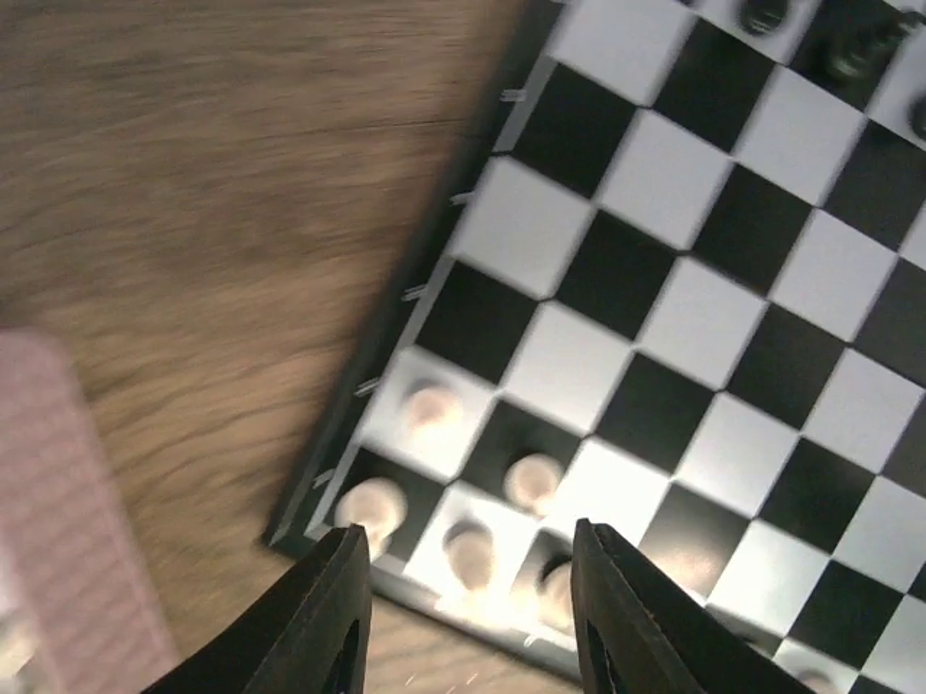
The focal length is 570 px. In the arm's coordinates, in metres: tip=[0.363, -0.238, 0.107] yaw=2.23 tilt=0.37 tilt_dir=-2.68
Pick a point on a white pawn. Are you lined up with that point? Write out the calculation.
White pawn: pixel (374, 505)
Where the gripper would land: (452, 445)
Offset right in the picture ≈ -0.024 m
Offset up in the picture ≈ -0.016 m
Picture right, in the arm's axes = (cos(yaw), sin(yaw)) = (cos(2.23), sin(2.23)) = (-0.612, 0.790)
Picture up, in the arm's axes = (-sin(yaw), cos(yaw)) = (-0.790, -0.612)
Move = offset right × picture right + offset up × picture up = -0.024 × (-0.612, 0.790) + (-0.016) × (-0.790, -0.612) = (0.027, -0.009) m
Goal = tip + move = (0.363, -0.238) + (0.027, -0.009) = (0.390, -0.247) m
Length of the move = √(0.027² + (-0.009)²) = 0.028 m
Lined up (within 0.02 m)? 0.028 ≥ 0.02, so no
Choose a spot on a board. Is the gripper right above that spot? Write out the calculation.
Board: pixel (657, 285)
Where the gripper would land: (452, 445)
Offset right in the picture ≈ 0.064 m
Offset up in the picture ≈ 0.048 m
Picture right, in the arm's axes = (cos(yaw), sin(yaw)) = (cos(2.23), sin(2.23)) = (-0.612, 0.790)
Picture up, in the arm's axes = (-sin(yaw), cos(yaw)) = (-0.790, -0.612)
Move = offset right × picture right + offset up × picture up = 0.064 × (-0.612, 0.790) + 0.048 × (-0.790, -0.612) = (-0.077, 0.021) m
Goal = tip + move = (0.363, -0.238) + (-0.077, 0.021) = (0.286, -0.217) m
Length of the move = √((-0.077)² + 0.021²) = 0.080 m
Lined up (within 0.02 m)? 0.080 ≥ 0.02, so no
